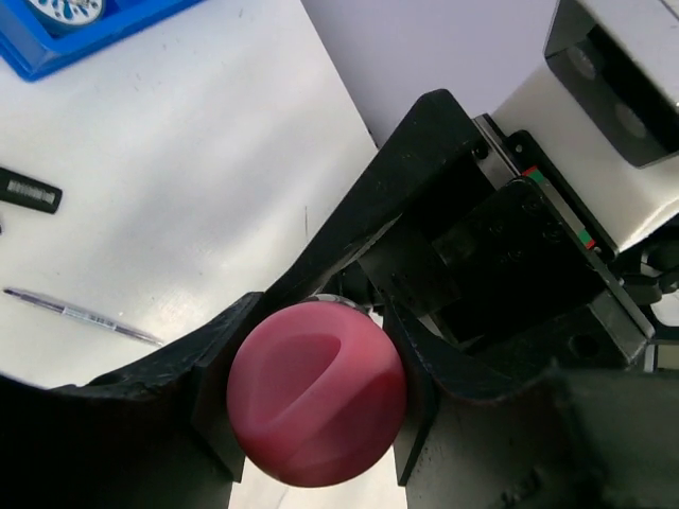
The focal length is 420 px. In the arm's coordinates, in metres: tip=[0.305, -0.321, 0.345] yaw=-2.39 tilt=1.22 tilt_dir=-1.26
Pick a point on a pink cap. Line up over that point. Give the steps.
Pink cap: at (316, 387)
Where the gripper would land: (54, 308)
Gap right in the image ≈ -0.041 m (as if seen from straight overhead; perspective puts the point's pixel right of the landing spot)
Gap up in the image ≈ -0.019 m
Image right, in the arm's axes = (cos(yaw), sin(yaw)) = (cos(-2.39), sin(-2.39)) = (-0.731, -0.683)
Image up, in the arm's axes = (-sin(yaw), cos(yaw)) = (0.683, -0.731)
Move = gap right × image right + gap up × image up = -0.041 × (-0.731, -0.683) + (-0.019) × (0.683, -0.731) = (0.017, 0.042) m
New position = tip + move = (0.305, -0.321) + (0.017, 0.042) = (0.322, -0.279) m
Length of the move = √(0.017² + 0.042²) = 0.045 m
Lined up already (within 0.02 m)? 0.045 ≥ 0.02, so no
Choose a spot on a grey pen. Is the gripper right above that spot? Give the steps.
Grey pen: at (36, 299)
Where the gripper would land: (54, 308)
Gap right in the image ≈ -0.014 m
Gap up in the image ≈ 0.007 m
Image right, in the arm's axes = (cos(yaw), sin(yaw)) = (cos(-2.39), sin(-2.39)) = (-0.731, -0.683)
Image up, in the arm's axes = (-sin(yaw), cos(yaw)) = (0.683, -0.731)
Move = gap right × image right + gap up × image up = -0.014 × (-0.731, -0.683) + 0.007 × (0.683, -0.731) = (0.015, 0.004) m
New position = tip + move = (0.305, -0.321) + (0.015, 0.004) = (0.320, -0.317) m
Length of the move = √(0.015² + 0.004²) = 0.016 m
Lined up (within 0.02 m)? 0.016 < 0.02, so yes
